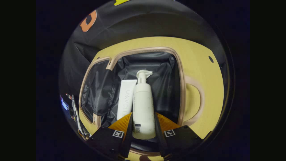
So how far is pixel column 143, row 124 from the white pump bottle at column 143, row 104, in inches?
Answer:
They're about 1.6 in apart.
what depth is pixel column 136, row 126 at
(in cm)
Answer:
Depth: 10.1 cm.
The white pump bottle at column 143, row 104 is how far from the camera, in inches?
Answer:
5.1 in from the camera.
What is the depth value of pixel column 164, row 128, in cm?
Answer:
Close to 8.0 cm.
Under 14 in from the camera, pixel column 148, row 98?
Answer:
yes
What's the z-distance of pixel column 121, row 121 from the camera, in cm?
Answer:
That's 10.1 cm.
